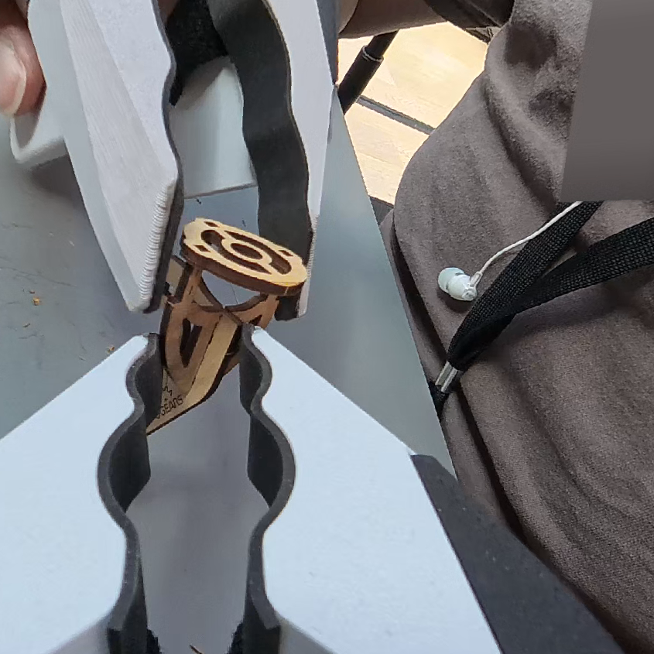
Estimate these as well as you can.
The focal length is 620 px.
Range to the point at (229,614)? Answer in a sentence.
I'd estimate 18.9 cm.
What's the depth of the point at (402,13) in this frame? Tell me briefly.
Estimated at 45.4 cm.
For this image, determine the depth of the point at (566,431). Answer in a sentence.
It's about 27.0 cm away.
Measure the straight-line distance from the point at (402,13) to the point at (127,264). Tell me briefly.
Roughly 39.1 cm in a straight line.
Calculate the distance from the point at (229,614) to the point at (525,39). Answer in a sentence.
It comes to 30.3 cm.
